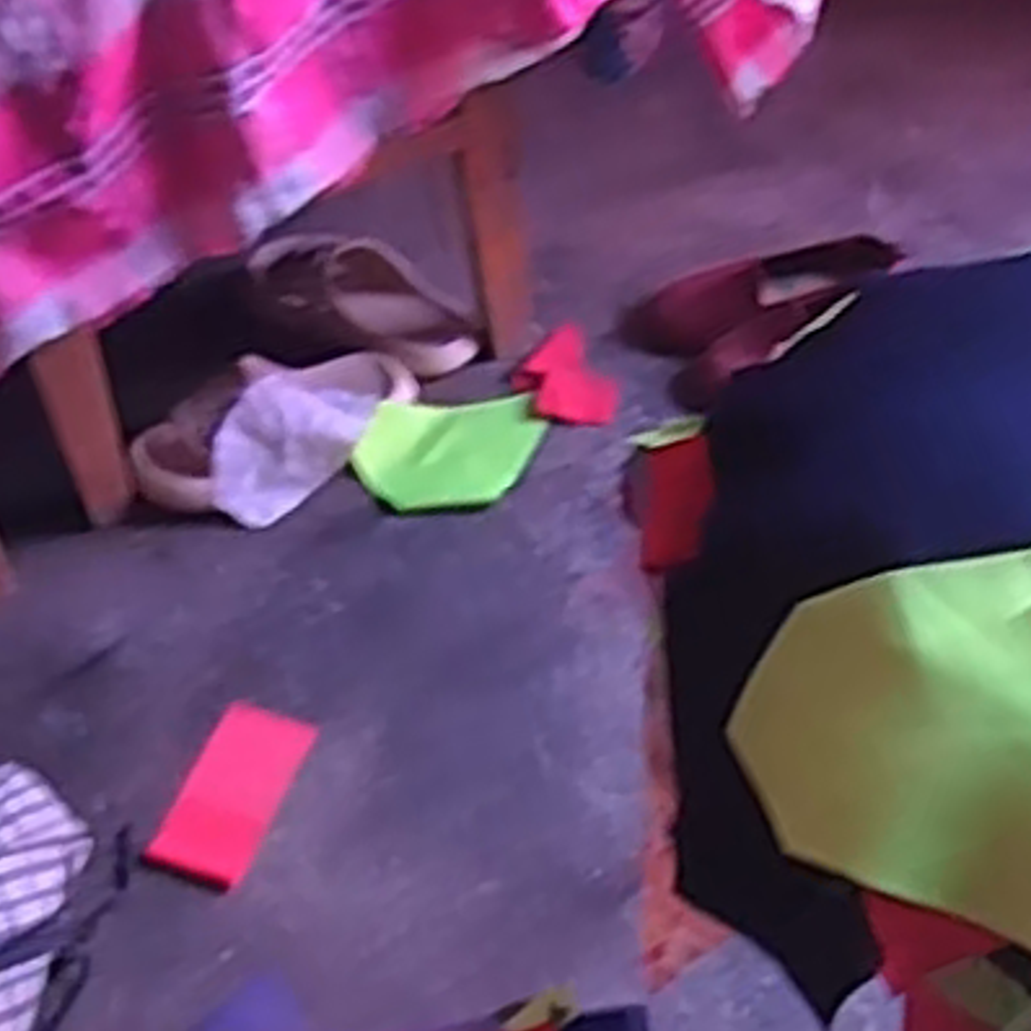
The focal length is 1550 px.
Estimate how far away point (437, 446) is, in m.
1.184
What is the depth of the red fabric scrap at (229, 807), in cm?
99.5
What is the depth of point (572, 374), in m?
1.254
